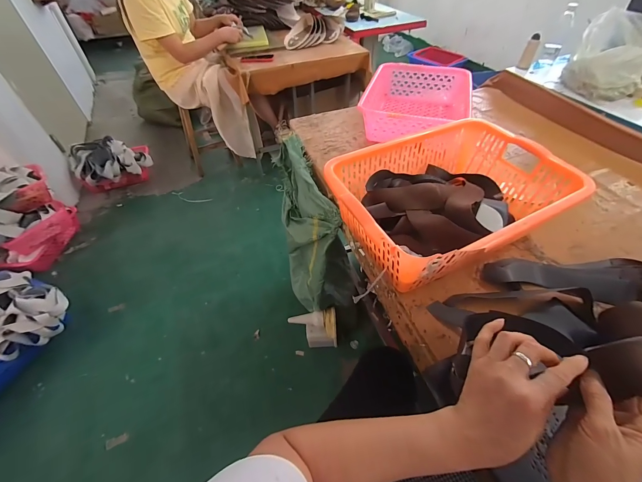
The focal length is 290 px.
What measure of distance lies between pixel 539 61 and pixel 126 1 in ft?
5.89

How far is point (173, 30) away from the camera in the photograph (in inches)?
56.01

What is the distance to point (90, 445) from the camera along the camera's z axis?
96.1 centimetres

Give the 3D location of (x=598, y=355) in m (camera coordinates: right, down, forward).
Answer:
(0.288, 0.119, 0.301)

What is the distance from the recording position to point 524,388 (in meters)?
0.28

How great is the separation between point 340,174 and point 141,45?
147.4 centimetres

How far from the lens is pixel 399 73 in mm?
1096

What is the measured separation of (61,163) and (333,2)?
2059 millimetres

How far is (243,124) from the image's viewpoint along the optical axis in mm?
1766

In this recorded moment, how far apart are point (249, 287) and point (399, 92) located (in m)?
1.08

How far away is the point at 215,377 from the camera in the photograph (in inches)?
44.08

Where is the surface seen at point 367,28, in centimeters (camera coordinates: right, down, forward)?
(27.3, -125.6, 172.0)

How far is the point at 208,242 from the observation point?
1.60 metres

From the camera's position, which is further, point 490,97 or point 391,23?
point 391,23

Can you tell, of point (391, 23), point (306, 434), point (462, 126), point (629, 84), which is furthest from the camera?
point (391, 23)

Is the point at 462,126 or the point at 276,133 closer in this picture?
the point at 462,126

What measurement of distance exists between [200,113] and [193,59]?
1.13m

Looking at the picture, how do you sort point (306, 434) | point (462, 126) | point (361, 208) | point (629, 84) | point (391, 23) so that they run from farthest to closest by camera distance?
point (391, 23) → point (629, 84) → point (462, 126) → point (361, 208) → point (306, 434)

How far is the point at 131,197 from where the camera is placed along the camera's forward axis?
6.029 ft

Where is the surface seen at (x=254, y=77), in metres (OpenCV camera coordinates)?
(-0.318, -0.780, 1.391)

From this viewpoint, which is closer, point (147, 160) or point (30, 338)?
point (30, 338)

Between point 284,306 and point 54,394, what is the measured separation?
0.91 meters

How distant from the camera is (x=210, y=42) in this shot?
1437 mm
